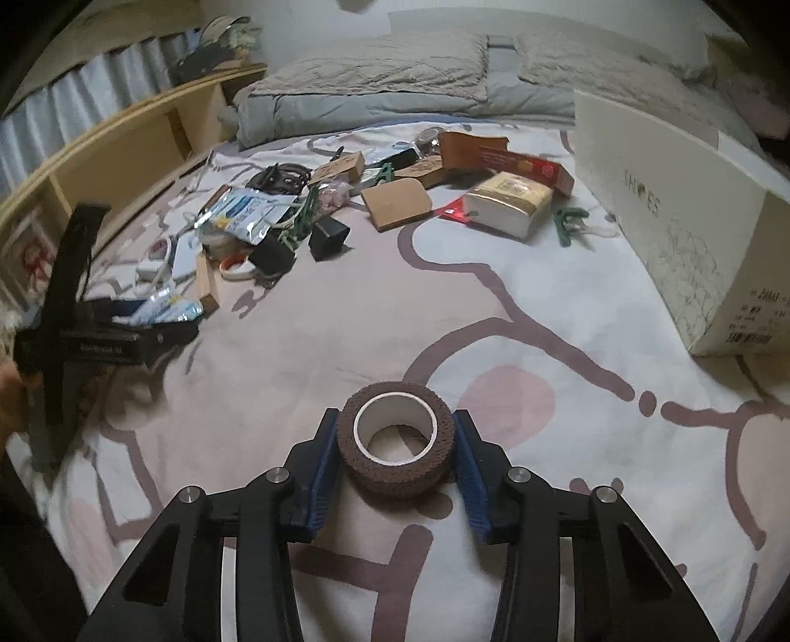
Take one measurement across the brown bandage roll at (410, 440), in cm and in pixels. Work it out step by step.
Physical size ~ 3.9 cm
Edge pixels: (337, 433), (453, 445)
Apparent size = sqrt((453 - 337)**2 + (445 - 433)**2) = 117 px
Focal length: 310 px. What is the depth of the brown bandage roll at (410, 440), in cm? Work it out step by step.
Distance from the camera = focal length * physical size / apparent size = 310 * 3.9 / 117 = 10.3 cm
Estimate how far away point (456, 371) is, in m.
0.141
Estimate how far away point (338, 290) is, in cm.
19.5
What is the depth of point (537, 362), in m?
0.136
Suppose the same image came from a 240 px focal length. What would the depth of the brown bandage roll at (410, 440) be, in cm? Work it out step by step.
Distance from the camera = focal length * physical size / apparent size = 240 * 3.9 / 117 = 8.0 cm
